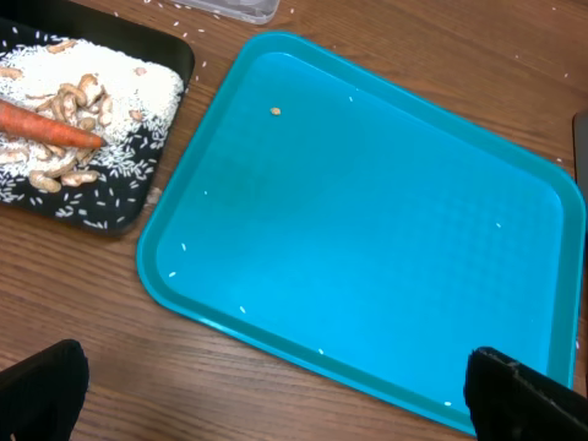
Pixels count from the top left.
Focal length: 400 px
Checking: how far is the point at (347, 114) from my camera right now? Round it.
0.42 m.
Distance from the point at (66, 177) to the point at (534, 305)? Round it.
0.46 m.
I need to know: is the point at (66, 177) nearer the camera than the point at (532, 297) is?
Yes.
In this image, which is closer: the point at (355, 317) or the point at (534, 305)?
The point at (355, 317).
